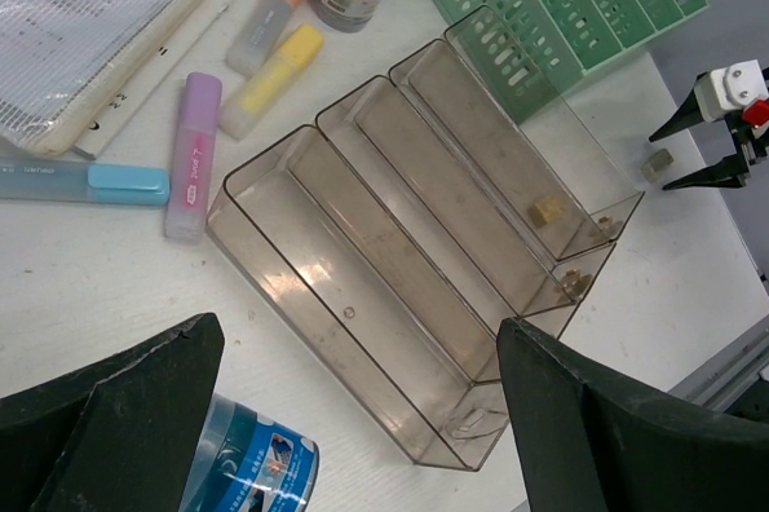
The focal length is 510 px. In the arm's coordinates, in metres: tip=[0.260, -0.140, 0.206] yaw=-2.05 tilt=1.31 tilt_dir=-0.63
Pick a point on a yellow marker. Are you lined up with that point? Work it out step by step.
Yellow marker: pixel (243, 110)
Spot straight below the gripper: (217, 401)
Gap right in the picture ~ -0.010 m (as if seen from straight overhead; perspective puts the point's pixel right of the landing spot)
Gap up in the picture ~ 0.199 m
Picture right, in the arm's axes = (cos(yaw), sin(yaw)) = (cos(-2.05), sin(-2.05)) = (-0.461, -0.887)
Picture up, in the arm's axes = (-sin(yaw), cos(yaw)) = (0.887, -0.461)
Move = gap right * picture right + gap up * picture up = -0.010 * (-0.461, -0.887) + 0.199 * (0.887, -0.461) = (0.181, -0.083) m
Goal = tip + move = (0.260, -0.140) + (0.181, -0.083) = (0.441, -0.223) m
Length of the move = sqrt(0.181**2 + (-0.083)**2) = 0.199 m
Lined up (within 0.02 m)? 0.199 >= 0.02, so no
